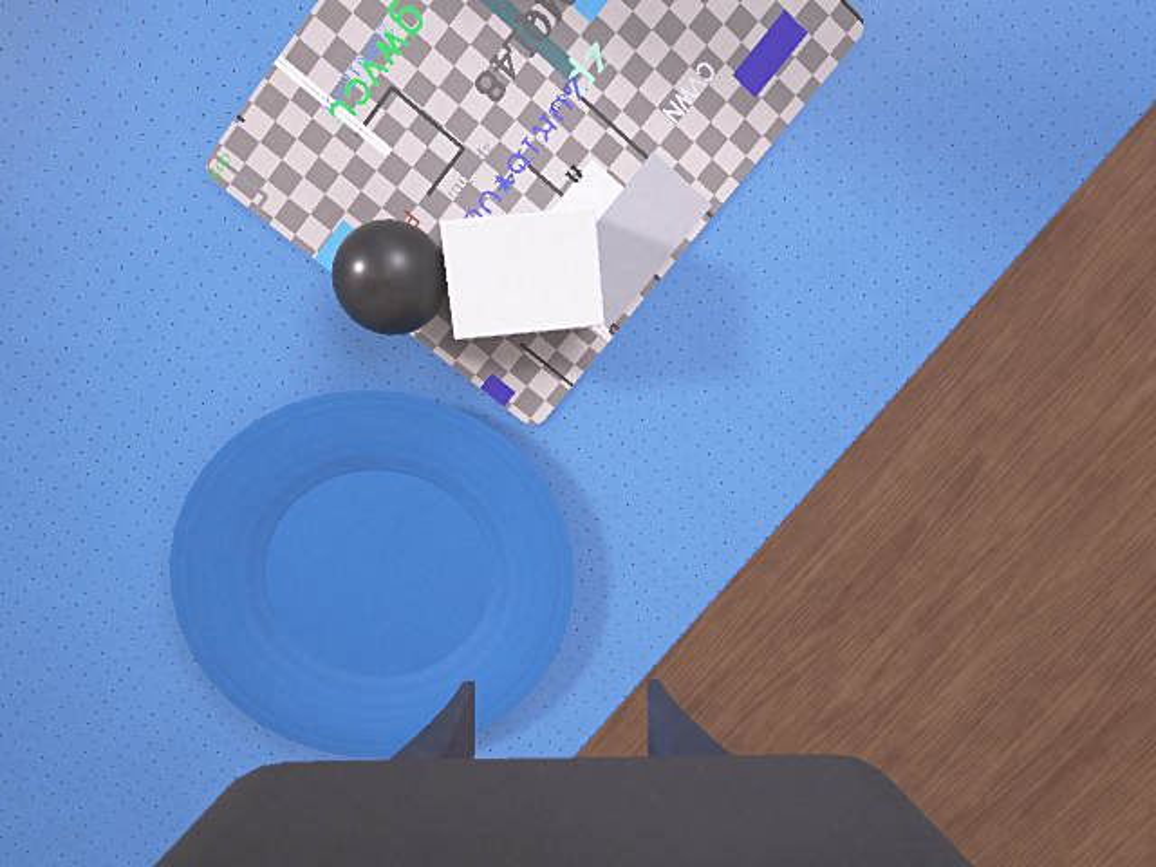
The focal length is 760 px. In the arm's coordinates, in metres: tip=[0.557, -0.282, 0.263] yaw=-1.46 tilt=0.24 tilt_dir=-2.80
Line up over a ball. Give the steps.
Ball: pixel (389, 277)
Spot straight below the gripper: (533, 429)
Error right in the picture: about -0.067 m
Error up in the picture: about 0.087 m
Picture right, in the arm's axes = (cos(yaw), sin(yaw)) = (cos(-1.46), sin(-1.46)) = (0.111, -0.994)
Picture up, in the arm's axes = (-sin(yaw), cos(yaw)) = (0.994, 0.111)
Move = error right * picture right + error up * picture up = -0.067 * (0.111, -0.994) + 0.087 * (0.994, 0.111) = (0.079, 0.076) m
New position = tip + move = (0.557, -0.282) + (0.079, 0.076) = (0.636, -0.206) m
Distance to move = sqrt(0.079^2 + 0.076^2) = 0.110 m
Already lined up (within 0.02 m)? 0.110 >= 0.02, so no
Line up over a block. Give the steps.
Block: pixel (522, 273)
Spot straight below the gripper: (533, 429)
Error right in the picture: about -0.005 m
Error up in the picture: about 0.088 m
Picture right, in the arm's axes = (cos(yaw), sin(yaw)) = (cos(-1.46), sin(-1.46)) = (0.111, -0.994)
Picture up, in the arm's axes = (-sin(yaw), cos(yaw)) = (0.994, 0.111)
Move = error right * picture right + error up * picture up = -0.005 * (0.111, -0.994) + 0.088 * (0.994, 0.111) = (0.087, 0.015) m
New position = tip + move = (0.557, -0.282) + (0.087, 0.015) = (0.644, -0.267) m
Distance to move = sqrt(0.087^2 + 0.015^2) = 0.088 m
Already lined up (within 0.02 m)? 0.088 >= 0.02, so no
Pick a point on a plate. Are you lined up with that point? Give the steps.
Plate: pixel (369, 569)
Spot straight below the gripper: (533, 429)
Error right in the picture: about -0.097 m
Error up in the picture: about -0.081 m
Picture right, in the arm's axes = (cos(yaw), sin(yaw)) = (cos(-1.46), sin(-1.46)) = (0.111, -0.994)
Picture up, in the arm's axes = (-sin(yaw), cos(yaw)) = (0.994, 0.111)
Move = error right * picture right + error up * picture up = -0.097 * (0.111, -0.994) + (-0.081) * (0.994, 0.111) = (-0.091, 0.087) m
New position = tip + move = (0.557, -0.282) + (-0.091, 0.087) = (0.466, -0.195) m
Distance to move = sqrt((-0.091)^2 + 0.087^2) = 0.126 m
Lined up (within 0.02 m)? 0.126 >= 0.02, so no
